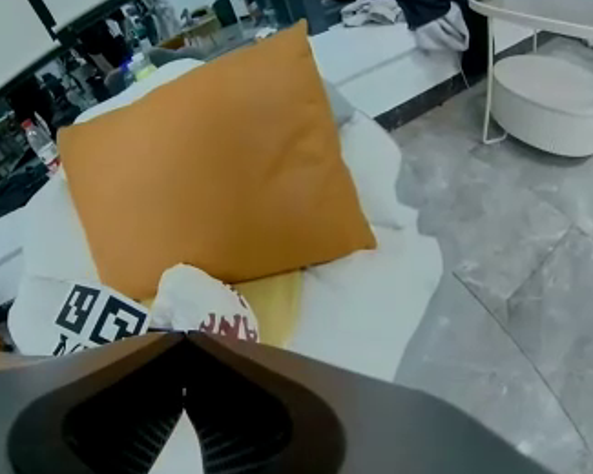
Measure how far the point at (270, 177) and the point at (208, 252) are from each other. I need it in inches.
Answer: 5.9 inches
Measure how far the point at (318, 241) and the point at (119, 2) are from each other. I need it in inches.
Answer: 33.9 inches
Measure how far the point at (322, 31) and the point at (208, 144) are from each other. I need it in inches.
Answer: 33.2 inches
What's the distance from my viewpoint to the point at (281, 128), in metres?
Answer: 0.387 metres
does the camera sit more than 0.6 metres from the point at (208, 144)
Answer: No
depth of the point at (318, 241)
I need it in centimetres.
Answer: 43.9 centimetres
